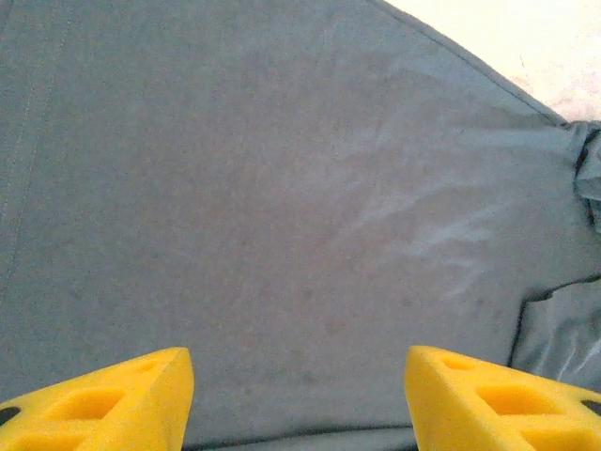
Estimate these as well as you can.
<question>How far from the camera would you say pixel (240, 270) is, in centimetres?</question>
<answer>I'd estimate 21.0 centimetres.</answer>
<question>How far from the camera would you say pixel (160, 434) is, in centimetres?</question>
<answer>I'd estimate 7.3 centimetres.</answer>
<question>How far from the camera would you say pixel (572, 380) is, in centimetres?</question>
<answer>I'd estimate 32.4 centimetres.</answer>
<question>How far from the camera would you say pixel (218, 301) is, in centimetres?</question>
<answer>I'd estimate 20.7 centimetres.</answer>
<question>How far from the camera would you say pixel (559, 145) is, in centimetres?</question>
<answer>I'd estimate 31.0 centimetres.</answer>
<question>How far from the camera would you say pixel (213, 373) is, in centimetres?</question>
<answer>I'd estimate 21.0 centimetres.</answer>
